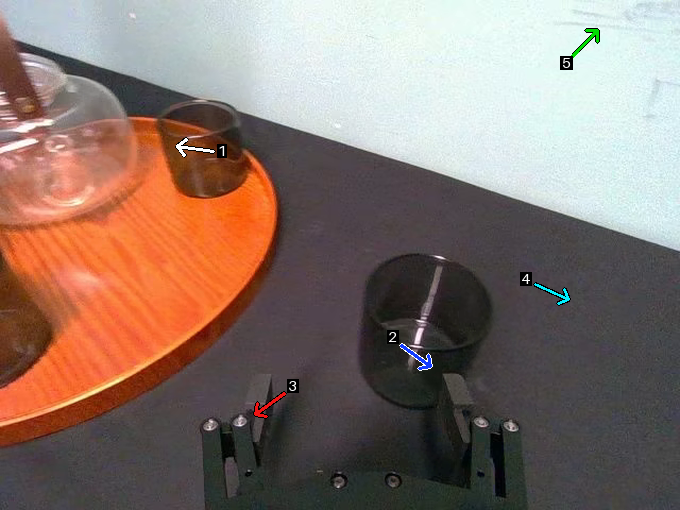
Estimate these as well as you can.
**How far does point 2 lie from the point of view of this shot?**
196 mm

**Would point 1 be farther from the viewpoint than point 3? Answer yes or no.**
yes

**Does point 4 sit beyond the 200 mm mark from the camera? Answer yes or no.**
yes

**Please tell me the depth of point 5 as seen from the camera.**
288 mm

